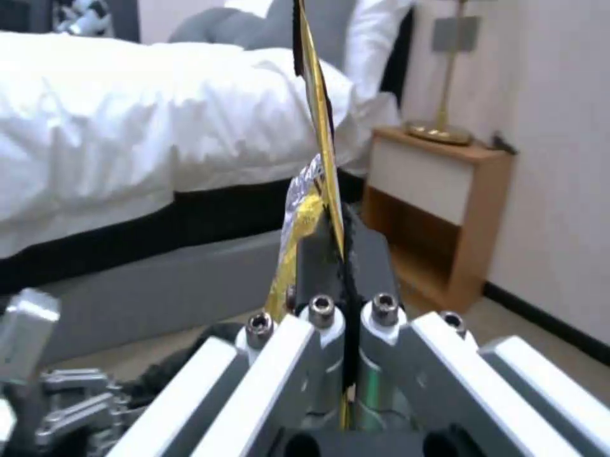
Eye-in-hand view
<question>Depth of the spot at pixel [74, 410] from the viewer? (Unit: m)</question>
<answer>The z-distance from the camera to the spot at pixel [74, 410] is 0.226 m.</answer>
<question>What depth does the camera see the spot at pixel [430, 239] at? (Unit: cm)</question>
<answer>From the lens, the spot at pixel [430, 239] is about 135.9 cm away.</answer>
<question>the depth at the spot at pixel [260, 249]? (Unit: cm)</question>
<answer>Relative to the camera, the spot at pixel [260, 249] sits at a depth of 97.2 cm.</answer>
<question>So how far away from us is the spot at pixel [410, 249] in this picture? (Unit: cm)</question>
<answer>From the lens, the spot at pixel [410, 249] is about 133.3 cm away.</answer>
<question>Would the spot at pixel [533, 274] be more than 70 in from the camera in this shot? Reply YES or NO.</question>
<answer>NO.</answer>
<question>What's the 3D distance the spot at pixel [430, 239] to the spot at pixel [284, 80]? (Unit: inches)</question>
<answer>The vector from the spot at pixel [430, 239] to the spot at pixel [284, 80] has a length of 33.1 in.</answer>
